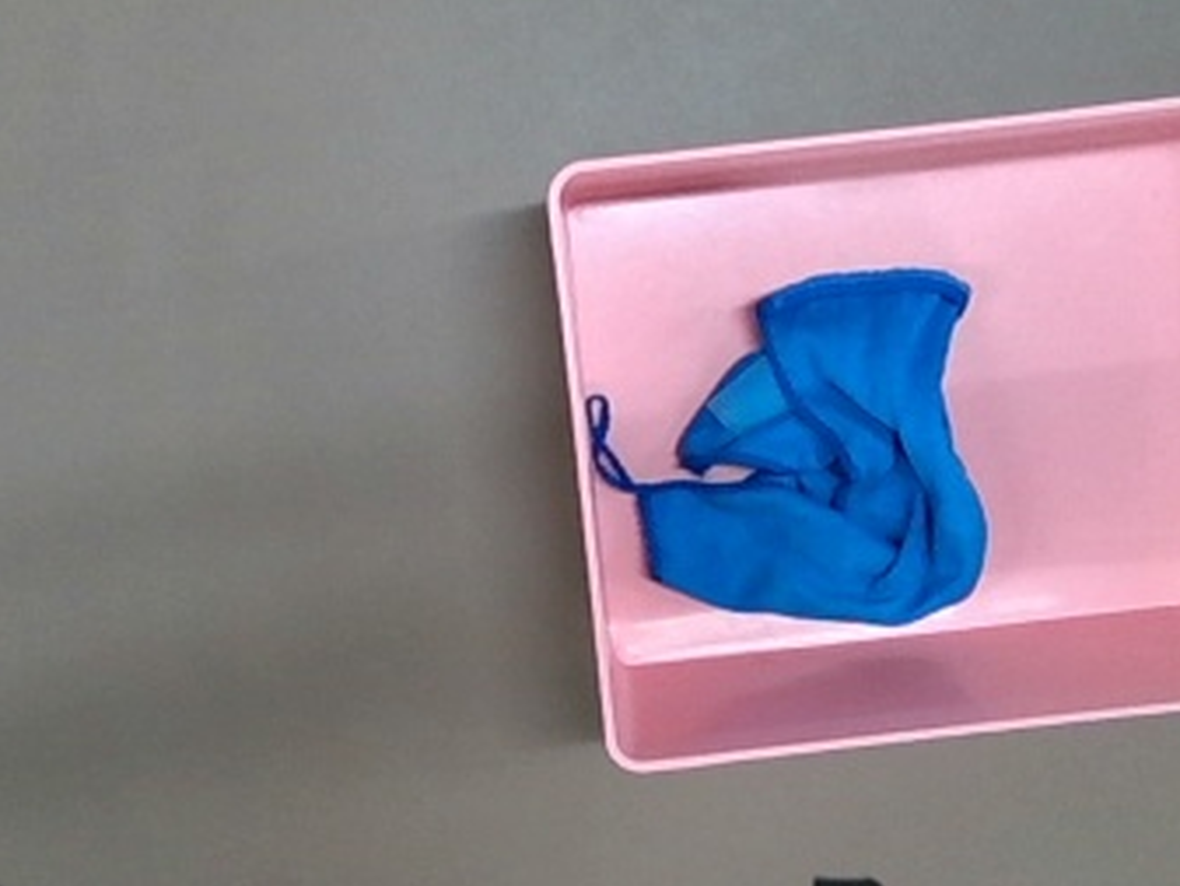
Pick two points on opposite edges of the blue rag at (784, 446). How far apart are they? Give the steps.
Actual span: about 14.5 cm
Endpoints: (773, 292), (798, 614)
Span in the image = sqrt((798 - 773)^2 + (614 - 292)^2) = 323 px
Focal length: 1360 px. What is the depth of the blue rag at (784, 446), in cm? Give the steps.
Depth = focal length * actual span / span in the image = 1360 * 14.5 / 323 = 61.1 cm
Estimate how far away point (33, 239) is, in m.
0.615
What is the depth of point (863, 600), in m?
0.609
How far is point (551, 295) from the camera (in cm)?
61.7
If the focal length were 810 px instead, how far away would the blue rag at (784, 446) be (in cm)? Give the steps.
Depth = focal length * actual span / span in the image = 810 * 14.5 / 323 = 36.4 cm
